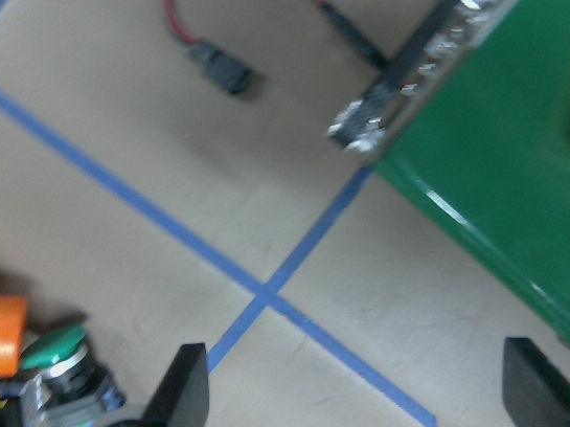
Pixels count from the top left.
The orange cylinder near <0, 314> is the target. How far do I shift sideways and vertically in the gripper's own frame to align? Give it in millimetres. It's 191 mm to the left and 33 mm down in the gripper's frame.
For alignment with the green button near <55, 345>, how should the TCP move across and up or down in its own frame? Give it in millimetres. The in-plane displacement from the gripper axis to the green button near <55, 345> amounts to 166 mm to the left and 56 mm down.
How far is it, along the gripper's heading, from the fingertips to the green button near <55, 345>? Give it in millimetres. Approx. 119 mm.
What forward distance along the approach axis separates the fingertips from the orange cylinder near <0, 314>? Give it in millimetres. 109 mm.
